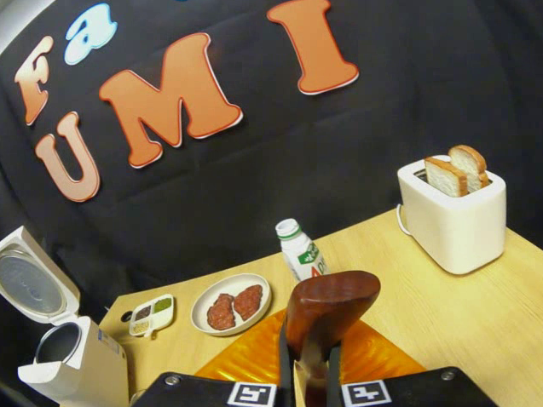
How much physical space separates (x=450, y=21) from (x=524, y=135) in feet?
1.482

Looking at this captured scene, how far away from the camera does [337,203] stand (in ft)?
2.383

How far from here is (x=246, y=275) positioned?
619mm

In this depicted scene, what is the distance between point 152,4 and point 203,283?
911 millimetres

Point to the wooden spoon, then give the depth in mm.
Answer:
(325, 306), 79 mm

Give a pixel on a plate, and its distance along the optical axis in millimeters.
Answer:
(231, 302), 570 millimeters

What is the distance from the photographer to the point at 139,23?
0.532 meters

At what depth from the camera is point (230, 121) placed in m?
0.644

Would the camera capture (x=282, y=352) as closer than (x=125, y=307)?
Yes

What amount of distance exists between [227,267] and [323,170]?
1.479ft

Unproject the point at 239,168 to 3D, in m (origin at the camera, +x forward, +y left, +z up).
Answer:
(0.696, 0.084, 0.102)

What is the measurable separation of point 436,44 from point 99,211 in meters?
1.169

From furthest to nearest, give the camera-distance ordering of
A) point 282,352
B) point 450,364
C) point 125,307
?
point 125,307 > point 450,364 > point 282,352

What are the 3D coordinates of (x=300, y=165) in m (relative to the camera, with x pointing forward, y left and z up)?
(0.686, -0.073, 0.109)

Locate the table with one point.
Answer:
[525, 319]

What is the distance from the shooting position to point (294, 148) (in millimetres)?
668

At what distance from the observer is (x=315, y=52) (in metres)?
0.562

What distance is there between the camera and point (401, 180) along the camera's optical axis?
463 millimetres

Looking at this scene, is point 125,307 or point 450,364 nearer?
point 450,364

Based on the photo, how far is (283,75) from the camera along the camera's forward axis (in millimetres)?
593
